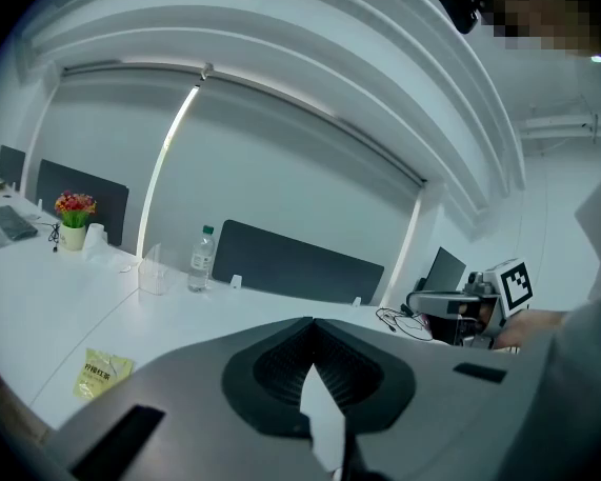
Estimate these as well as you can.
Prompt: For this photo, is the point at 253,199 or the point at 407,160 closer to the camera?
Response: point at 253,199

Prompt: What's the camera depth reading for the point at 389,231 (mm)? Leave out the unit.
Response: 1085

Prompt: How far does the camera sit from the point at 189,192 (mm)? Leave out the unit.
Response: 732

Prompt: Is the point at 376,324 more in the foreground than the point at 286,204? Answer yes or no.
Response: yes

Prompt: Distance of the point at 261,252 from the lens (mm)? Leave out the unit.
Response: 590

